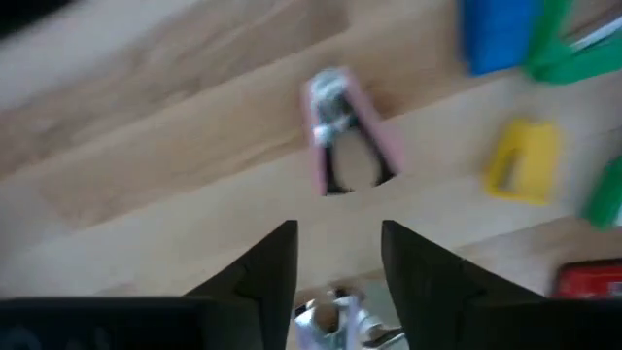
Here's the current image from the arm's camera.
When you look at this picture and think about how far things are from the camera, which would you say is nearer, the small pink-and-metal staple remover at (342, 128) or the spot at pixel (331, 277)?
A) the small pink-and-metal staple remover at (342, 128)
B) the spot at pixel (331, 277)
A) the small pink-and-metal staple remover at (342, 128)
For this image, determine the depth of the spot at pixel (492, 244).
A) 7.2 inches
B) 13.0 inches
A) 7.2 inches
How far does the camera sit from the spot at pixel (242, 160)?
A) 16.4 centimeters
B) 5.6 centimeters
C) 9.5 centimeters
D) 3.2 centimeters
A) 16.4 centimeters
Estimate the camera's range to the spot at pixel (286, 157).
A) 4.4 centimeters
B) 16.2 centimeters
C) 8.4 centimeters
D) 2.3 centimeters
B) 16.2 centimeters
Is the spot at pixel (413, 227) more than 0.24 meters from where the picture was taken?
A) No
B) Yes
A) No
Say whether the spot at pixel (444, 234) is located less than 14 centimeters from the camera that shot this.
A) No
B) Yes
A) No
